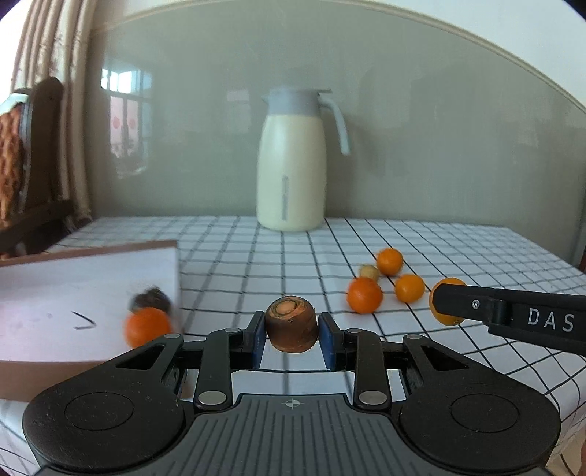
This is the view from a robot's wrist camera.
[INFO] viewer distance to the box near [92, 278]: 29.2 centimeters
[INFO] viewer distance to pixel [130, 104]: 51.7 centimeters
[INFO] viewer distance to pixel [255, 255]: 41.3 centimeters
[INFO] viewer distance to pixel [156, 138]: 55.7 centimeters
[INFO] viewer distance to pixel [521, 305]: 7.3 centimeters
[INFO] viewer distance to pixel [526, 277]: 34.9 centimeters
